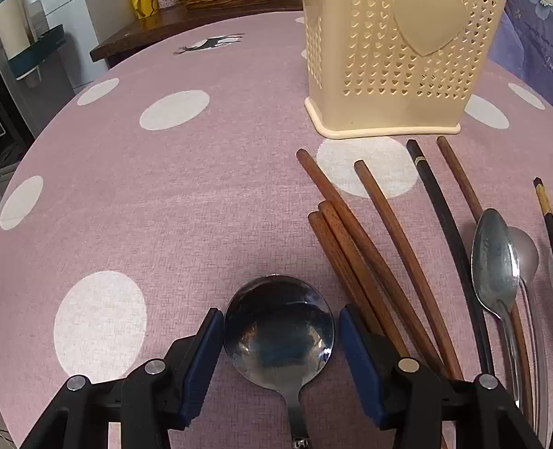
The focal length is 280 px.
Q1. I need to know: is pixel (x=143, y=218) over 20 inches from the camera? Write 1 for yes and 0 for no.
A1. 0

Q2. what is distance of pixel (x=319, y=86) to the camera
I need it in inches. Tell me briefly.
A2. Pixel (x=319, y=86) sits about 7.1 inches away.

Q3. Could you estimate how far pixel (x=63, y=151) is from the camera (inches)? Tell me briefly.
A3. Close to 9.1 inches.

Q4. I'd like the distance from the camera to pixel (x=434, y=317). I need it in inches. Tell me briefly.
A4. It's 4.6 inches away.

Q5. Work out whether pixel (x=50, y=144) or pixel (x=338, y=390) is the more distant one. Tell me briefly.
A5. Pixel (x=50, y=144), I'd say.

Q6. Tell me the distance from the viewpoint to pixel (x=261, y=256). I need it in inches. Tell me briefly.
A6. Its depth is about 5.7 inches.

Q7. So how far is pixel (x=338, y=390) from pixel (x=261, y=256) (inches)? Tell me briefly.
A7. Around 3.0 inches.

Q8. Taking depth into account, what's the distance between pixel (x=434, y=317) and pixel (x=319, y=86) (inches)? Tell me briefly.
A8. About 6.4 inches apart.

